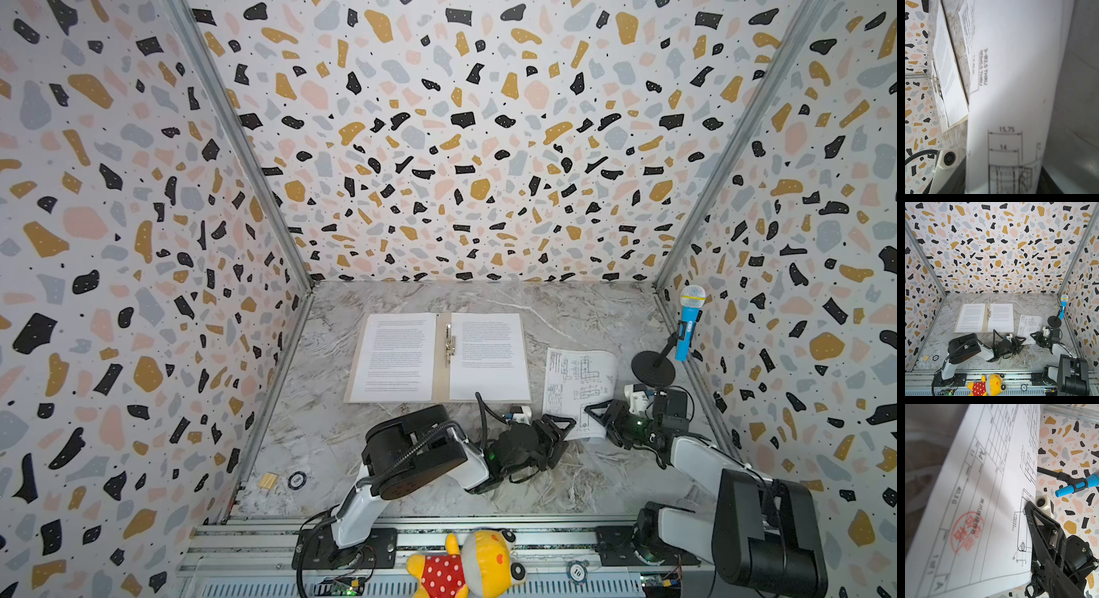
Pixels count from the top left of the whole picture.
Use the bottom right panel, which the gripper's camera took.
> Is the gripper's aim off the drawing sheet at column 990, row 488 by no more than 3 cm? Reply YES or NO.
NO
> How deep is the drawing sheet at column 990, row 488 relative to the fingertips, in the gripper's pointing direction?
The drawing sheet at column 990, row 488 is 1.8 cm ahead.
